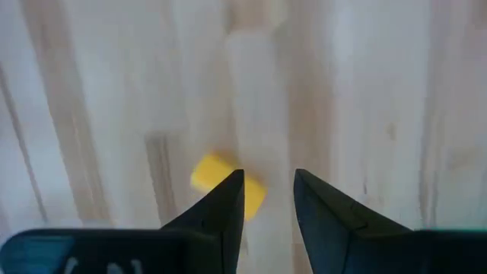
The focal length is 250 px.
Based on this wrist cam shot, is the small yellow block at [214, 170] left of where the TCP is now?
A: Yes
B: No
A
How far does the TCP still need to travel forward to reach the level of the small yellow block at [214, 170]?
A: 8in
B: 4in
B
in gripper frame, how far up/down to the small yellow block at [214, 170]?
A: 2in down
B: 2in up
A
